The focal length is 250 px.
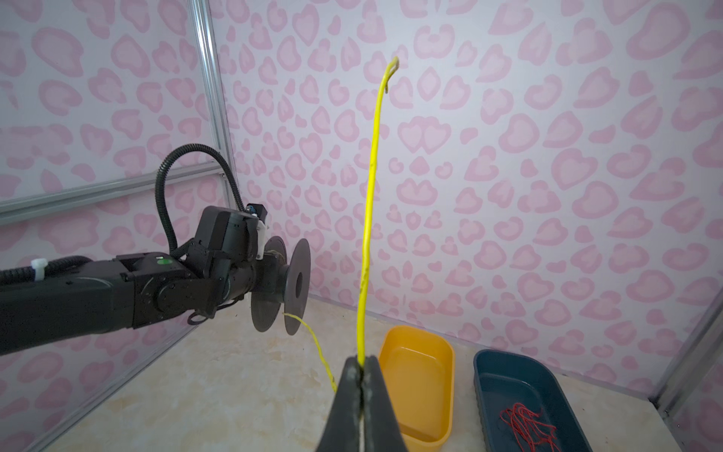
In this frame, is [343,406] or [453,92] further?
[453,92]

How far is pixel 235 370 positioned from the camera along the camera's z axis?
1.989ft

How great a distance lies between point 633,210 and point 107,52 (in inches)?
43.42

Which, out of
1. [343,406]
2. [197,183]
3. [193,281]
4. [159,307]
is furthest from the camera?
[197,183]

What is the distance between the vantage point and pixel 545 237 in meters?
0.565

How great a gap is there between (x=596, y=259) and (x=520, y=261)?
0.139 metres

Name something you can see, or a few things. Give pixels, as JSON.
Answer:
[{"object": "wire", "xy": [369, 196]}]

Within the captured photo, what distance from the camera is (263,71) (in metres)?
0.681

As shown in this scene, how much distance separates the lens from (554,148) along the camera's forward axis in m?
0.510

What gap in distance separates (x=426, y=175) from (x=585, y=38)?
0.351 m

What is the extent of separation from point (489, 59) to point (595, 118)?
220 millimetres

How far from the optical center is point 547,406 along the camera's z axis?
1.742ft

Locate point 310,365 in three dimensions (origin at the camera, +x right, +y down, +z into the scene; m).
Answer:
(-0.119, 0.317, 0.621)

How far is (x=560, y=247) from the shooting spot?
1.837 feet

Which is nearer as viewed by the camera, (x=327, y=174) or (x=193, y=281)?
(x=193, y=281)

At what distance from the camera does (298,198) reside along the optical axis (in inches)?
30.52

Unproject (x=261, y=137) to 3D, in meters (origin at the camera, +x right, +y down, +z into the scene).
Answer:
(-0.289, -0.250, 0.750)

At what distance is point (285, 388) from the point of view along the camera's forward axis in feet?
1.868
